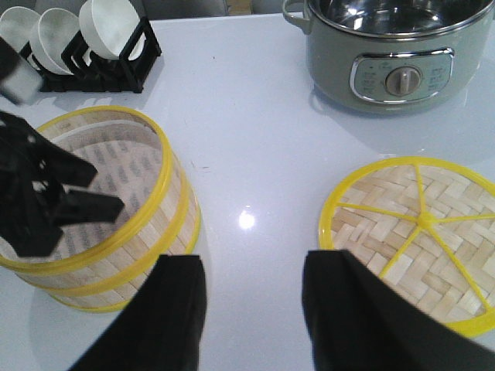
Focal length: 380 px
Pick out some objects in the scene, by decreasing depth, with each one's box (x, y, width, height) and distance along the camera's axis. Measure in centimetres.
- white bowl: [0, 6, 40, 47]; 70.7 cm
- black dish rack: [19, 17, 143, 76]; 70.2 cm
- white bowl: [29, 8, 50, 67]; 69.5 cm
- white bowl: [79, 0, 66, 60]; 66.9 cm
- bamboo steamer basket: [319, 157, 176, 179]; 40.7 cm
- bamboo steamer basket: [0, 106, 200, 206]; 37.3 cm

